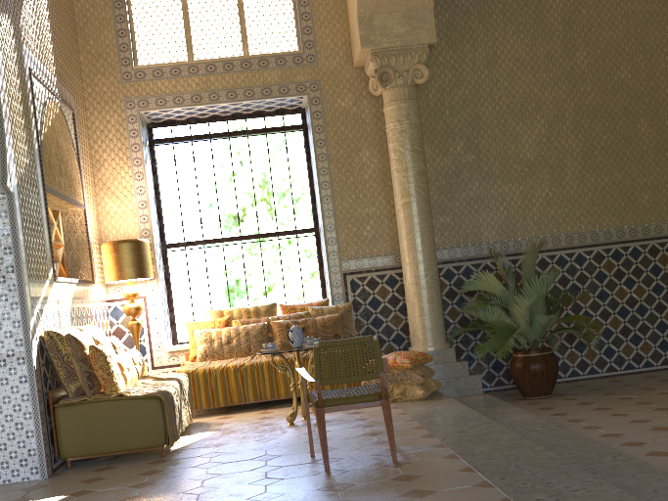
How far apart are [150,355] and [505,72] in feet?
25.2

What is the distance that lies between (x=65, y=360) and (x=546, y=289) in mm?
7171

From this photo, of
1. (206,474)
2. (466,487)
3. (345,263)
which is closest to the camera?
(466,487)

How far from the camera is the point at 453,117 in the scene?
1488 centimetres

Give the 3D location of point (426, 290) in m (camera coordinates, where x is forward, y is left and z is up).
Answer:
(13.75, -1.48, -0.63)

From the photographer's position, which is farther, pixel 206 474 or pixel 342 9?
pixel 342 9

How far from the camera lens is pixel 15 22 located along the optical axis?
34.5 feet

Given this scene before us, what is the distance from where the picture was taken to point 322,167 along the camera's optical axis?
14.7 metres

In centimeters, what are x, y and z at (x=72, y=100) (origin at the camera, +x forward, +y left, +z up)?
(1343, 400, 229)

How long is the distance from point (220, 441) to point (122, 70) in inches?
276

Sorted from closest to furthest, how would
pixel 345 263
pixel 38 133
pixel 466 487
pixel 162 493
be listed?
pixel 466 487 < pixel 162 493 < pixel 38 133 < pixel 345 263

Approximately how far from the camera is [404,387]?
12.1m

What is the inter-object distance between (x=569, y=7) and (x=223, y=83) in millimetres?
6076

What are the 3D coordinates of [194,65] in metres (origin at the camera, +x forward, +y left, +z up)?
(14.59, 2.32, 3.07)

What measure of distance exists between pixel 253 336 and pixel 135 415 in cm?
413

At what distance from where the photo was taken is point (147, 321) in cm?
1429

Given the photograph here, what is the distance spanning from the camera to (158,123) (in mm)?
15444

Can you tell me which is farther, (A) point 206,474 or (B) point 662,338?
(B) point 662,338

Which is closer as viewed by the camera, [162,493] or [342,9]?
[162,493]

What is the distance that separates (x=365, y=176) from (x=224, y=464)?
696cm

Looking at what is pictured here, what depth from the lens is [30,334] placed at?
927 centimetres

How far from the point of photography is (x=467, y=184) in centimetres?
1483

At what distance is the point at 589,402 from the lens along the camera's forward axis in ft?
40.7
